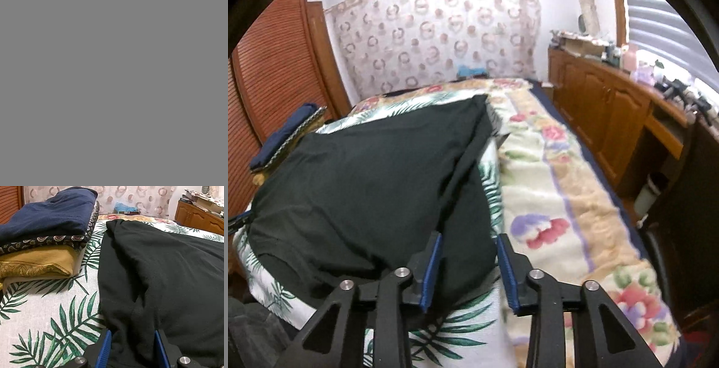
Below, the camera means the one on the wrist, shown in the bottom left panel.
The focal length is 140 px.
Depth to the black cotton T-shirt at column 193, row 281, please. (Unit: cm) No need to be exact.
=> 17 centimeters
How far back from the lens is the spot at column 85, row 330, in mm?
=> 127 millimeters
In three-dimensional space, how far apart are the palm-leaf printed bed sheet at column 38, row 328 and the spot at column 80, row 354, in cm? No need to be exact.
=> 5 centimeters
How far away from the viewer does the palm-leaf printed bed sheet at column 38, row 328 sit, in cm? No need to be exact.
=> 13 centimeters
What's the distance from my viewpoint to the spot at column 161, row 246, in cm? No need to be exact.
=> 23 centimeters
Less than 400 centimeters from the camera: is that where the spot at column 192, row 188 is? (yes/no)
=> yes
